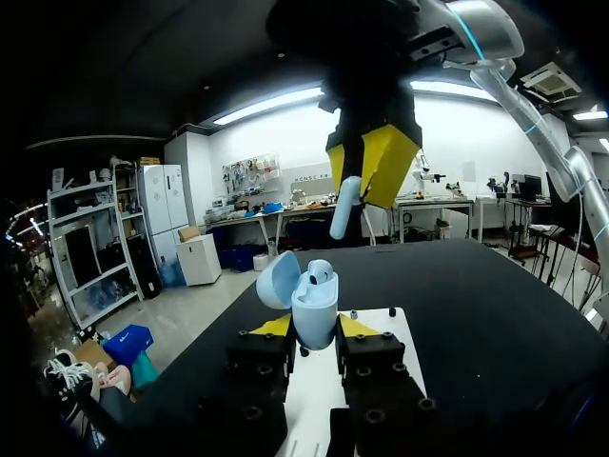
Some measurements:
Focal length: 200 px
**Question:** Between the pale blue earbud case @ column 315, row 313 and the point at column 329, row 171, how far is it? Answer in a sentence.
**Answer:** The pale blue earbud case @ column 315, row 313 lies at a distance from the point at column 329, row 171 of about 3.10 m.

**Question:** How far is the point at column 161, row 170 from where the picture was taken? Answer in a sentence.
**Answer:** The point at column 161, row 170 appears at a camera distance of 2.32 m.

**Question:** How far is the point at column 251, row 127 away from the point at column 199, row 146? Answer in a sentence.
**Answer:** Measured point to point, the point at column 251, row 127 and the point at column 199, row 146 are 1.09 m apart.

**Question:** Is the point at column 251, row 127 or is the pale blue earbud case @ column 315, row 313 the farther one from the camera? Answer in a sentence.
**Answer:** Of the two, the point at column 251, row 127 and the pale blue earbud case @ column 315, row 313, the farther is the point at column 251, row 127.

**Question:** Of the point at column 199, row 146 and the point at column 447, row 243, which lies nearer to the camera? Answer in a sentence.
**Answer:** Of the point at column 199, row 146 and the point at column 447, row 243, the one in front from the camera's view is the point at column 447, row 243.

